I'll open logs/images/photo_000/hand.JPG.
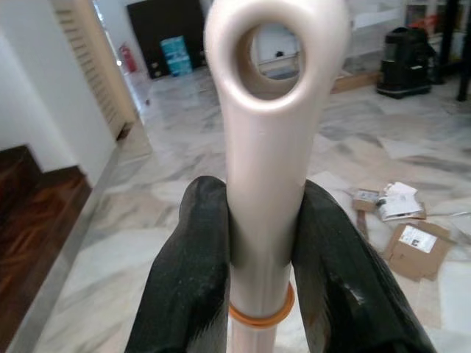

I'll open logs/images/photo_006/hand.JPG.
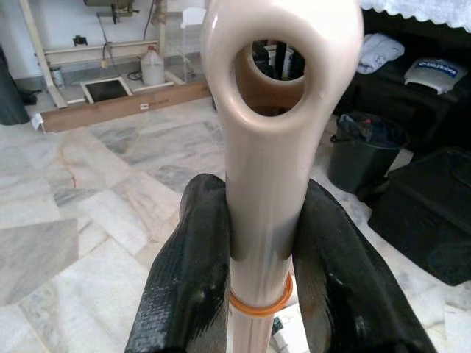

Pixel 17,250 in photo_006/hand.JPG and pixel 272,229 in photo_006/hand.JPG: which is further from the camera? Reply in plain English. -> Pixel 17,250 in photo_006/hand.JPG is the more distant one.
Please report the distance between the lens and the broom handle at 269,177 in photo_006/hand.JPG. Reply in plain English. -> It's 6.7cm away.
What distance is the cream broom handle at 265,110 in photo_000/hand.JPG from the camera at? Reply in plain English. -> That's 6.0cm.
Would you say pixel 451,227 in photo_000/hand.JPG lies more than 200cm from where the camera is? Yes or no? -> No
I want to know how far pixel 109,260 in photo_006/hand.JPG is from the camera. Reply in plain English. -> Roughly 92.7cm from the viewpoint.
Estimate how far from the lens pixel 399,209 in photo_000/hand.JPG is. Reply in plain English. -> Pixel 399,209 in photo_000/hand.JPG sits about 104.8cm away.
